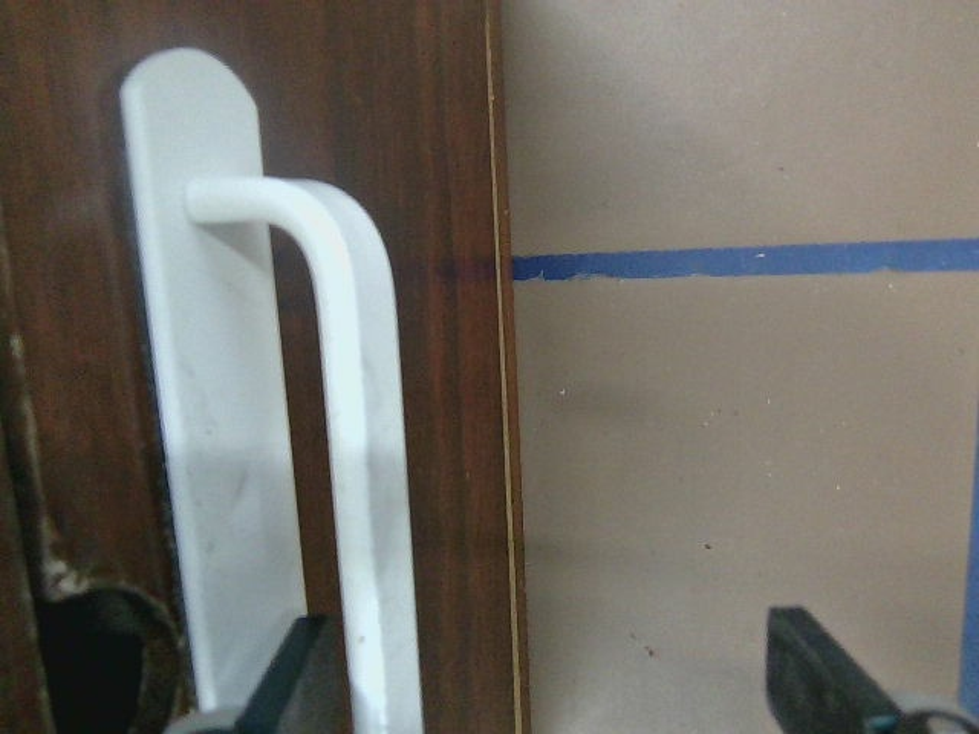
Left/right offset of the white bar handle at (x=355, y=461) with respect to the end effector? Answer in inches. left 1.3
Say the depth of the white bar handle at (x=355, y=461). Answer in inches. Just the number. 4.4
Does pointing the jaws straight at the white bar handle at (x=355, y=461) require an upward or a downward shift in the gripper camera image? up
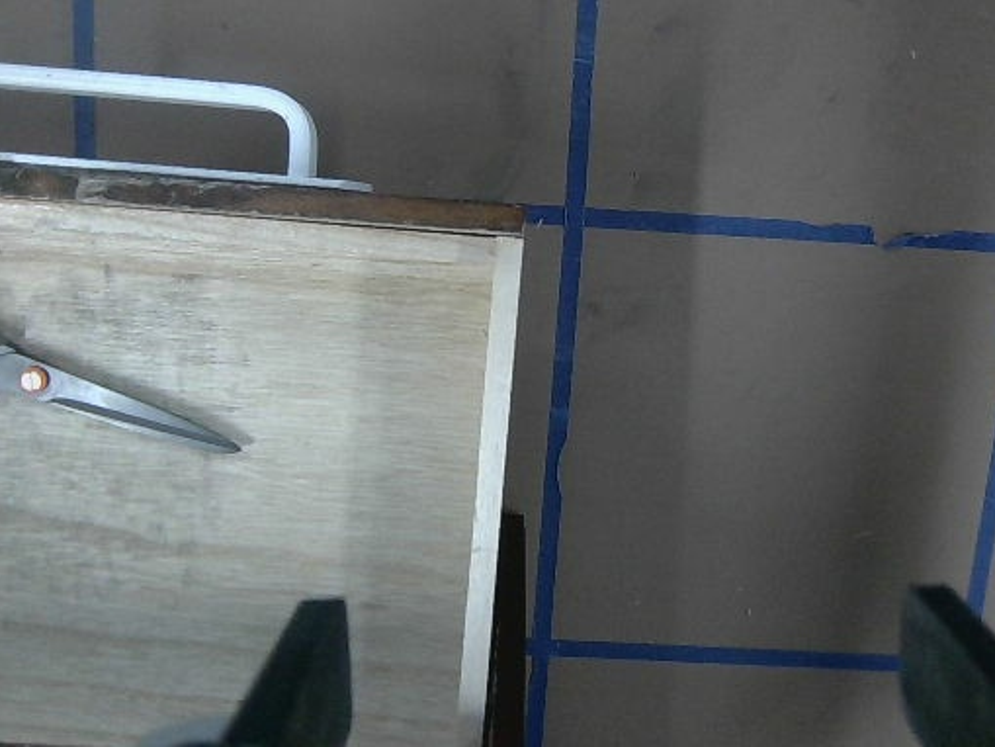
Left/right offset of the scissor blades at (x=77, y=384) with respect to the end effector? Answer in inches. left 7.7
Say the depth of the scissor blades at (x=77, y=384). Answer in inches. Just the number. 13.7
